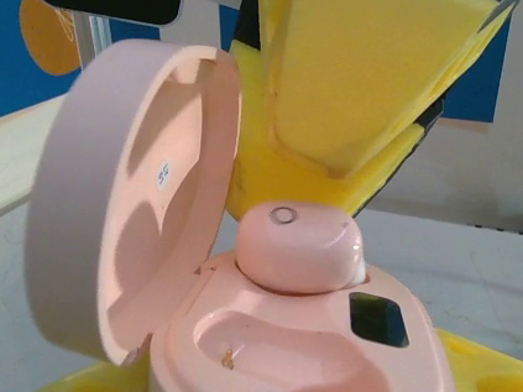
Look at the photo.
Can the hand, opened 1 centimeter, get around the peach-pink earbud near (298, 247)? Answer yes or no. no
Okay, the lid near (100, 226) versus the peach-pink earbud near (298, 247): which one's closer to the camera? Closer: the lid
How far is the peach-pink charging case near (309, 380) away from the peach-pink earbud near (298, 247)? (Unit: centimeters) No need to be exact. I'd say 2 centimeters.
